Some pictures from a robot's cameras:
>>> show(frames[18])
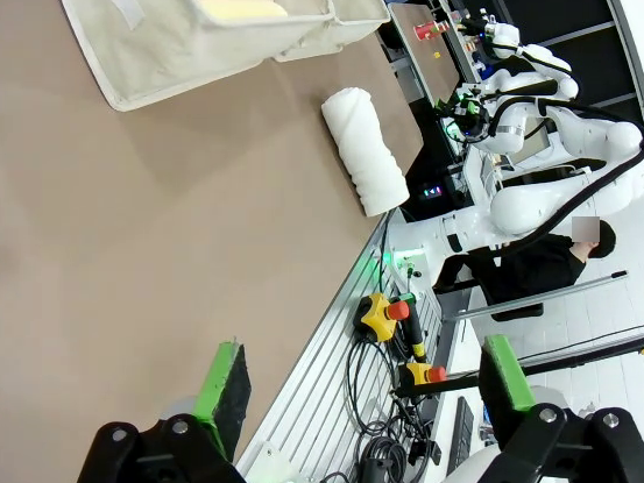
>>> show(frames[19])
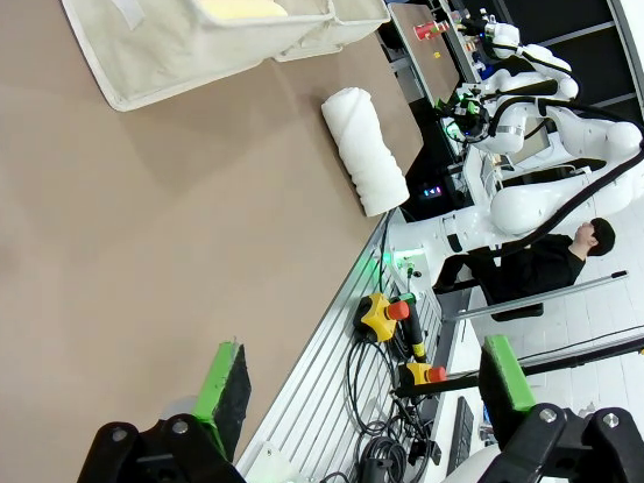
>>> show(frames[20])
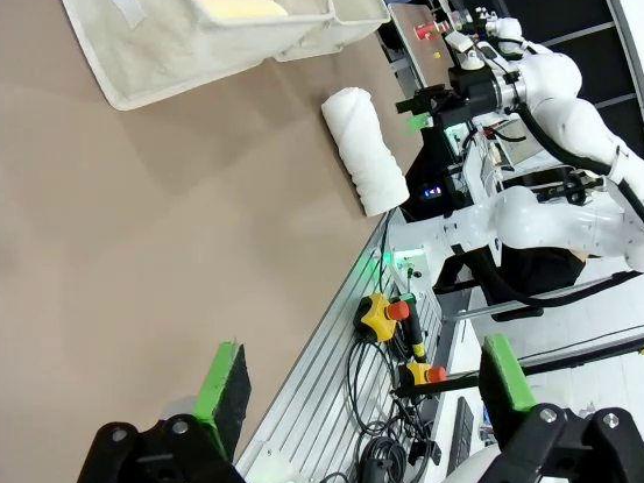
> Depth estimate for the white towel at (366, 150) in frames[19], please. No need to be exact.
around 657 mm
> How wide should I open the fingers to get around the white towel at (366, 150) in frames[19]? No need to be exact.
around 73 mm
